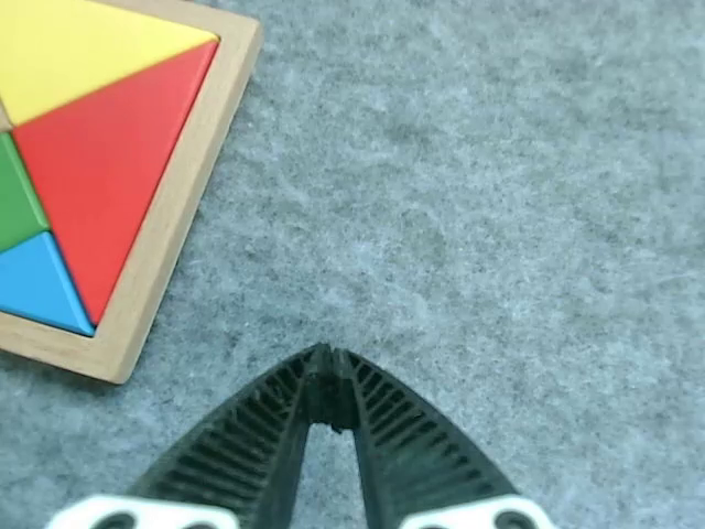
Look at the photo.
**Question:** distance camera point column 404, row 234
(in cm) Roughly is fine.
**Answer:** 16 cm.

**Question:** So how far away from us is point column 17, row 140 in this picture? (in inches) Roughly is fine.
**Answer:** 6 in.

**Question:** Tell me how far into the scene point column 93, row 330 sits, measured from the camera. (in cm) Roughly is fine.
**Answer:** 14 cm.

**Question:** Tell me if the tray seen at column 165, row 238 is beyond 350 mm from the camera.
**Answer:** Nope.

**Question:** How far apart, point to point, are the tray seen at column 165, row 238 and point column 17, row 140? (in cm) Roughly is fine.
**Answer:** 6 cm.

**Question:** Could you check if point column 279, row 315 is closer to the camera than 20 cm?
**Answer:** Yep.

